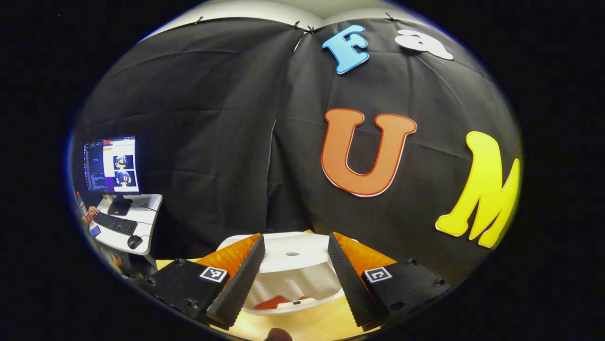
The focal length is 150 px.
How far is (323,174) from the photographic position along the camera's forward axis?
52.8 cm

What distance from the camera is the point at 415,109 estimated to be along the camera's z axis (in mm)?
286

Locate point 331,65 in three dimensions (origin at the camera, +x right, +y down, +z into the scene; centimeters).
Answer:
(12.6, -52.2, 47.5)

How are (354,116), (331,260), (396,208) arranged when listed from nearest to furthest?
(331,260)
(396,208)
(354,116)

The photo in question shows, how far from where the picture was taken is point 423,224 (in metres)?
0.28

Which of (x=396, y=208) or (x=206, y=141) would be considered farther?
(x=206, y=141)

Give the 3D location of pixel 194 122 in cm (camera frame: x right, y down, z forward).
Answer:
(-49.3, -27.2, 53.2)

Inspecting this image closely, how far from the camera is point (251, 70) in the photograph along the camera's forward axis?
0.52 metres

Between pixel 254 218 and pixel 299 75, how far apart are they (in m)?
0.84

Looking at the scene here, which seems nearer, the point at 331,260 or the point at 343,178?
the point at 331,260

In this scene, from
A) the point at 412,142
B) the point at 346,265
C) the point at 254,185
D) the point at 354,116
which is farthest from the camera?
the point at 254,185

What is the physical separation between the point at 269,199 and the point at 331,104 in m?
0.58

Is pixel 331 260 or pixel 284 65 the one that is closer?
pixel 331 260

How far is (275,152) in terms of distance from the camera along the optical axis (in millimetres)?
687

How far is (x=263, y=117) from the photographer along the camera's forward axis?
632 millimetres

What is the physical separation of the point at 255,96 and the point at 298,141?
32.4cm

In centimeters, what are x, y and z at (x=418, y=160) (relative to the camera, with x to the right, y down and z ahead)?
(29.6, -4.1, 30.0)

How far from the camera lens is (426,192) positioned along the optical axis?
0.929 feet

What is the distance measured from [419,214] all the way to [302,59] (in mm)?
842

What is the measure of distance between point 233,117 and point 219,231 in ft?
2.32

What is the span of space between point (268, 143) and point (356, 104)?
1.418ft

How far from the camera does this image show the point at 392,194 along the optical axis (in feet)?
1.18

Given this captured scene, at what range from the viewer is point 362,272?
69 millimetres
